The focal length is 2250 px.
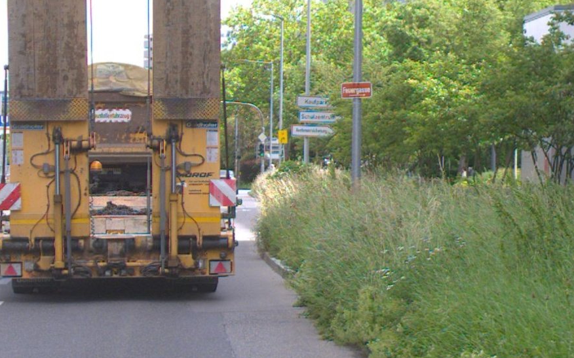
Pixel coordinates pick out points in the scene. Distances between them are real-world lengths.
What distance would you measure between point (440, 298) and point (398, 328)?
5.03ft

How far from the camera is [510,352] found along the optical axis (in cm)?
1270

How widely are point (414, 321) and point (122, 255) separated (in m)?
8.39

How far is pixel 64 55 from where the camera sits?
23.0m

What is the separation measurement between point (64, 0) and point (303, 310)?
13.1ft

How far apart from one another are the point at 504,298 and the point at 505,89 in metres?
24.3

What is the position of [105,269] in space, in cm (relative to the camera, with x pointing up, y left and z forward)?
(-94, 188, 2324)

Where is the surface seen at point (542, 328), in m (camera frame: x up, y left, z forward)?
(-0.87, -1.49, 13.16)

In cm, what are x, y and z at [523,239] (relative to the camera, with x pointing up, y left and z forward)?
(-46, -179, 1702)

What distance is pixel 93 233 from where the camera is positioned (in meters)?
23.2

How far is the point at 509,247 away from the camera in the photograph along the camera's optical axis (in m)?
16.6

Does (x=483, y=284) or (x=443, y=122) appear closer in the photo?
(x=483, y=284)

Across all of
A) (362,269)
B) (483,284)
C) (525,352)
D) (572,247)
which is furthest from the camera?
(362,269)

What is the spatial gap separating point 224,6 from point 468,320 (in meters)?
10.2

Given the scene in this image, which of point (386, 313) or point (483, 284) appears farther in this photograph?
point (386, 313)

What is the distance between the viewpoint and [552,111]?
3596cm

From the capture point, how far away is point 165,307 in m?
23.4

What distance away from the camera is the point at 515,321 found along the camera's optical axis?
1333 centimetres

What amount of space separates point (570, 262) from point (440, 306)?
1.83 m

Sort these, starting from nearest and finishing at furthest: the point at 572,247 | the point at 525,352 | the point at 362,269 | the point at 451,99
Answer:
the point at 525,352
the point at 572,247
the point at 362,269
the point at 451,99

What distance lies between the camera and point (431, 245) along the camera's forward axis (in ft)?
54.1

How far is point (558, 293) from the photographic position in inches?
611

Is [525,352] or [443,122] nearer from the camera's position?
[525,352]
